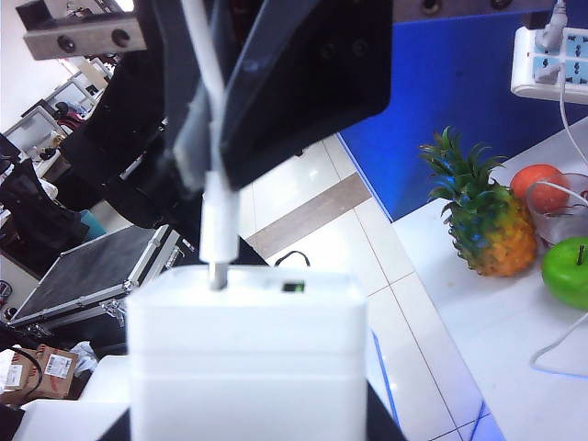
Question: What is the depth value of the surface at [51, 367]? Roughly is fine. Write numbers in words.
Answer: One hundred seventy-three centimetres.

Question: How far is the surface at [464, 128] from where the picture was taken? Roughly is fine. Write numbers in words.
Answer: Sixty-nine centimetres.

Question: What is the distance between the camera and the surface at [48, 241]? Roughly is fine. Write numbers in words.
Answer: Two hundred eighty-three centimetres.

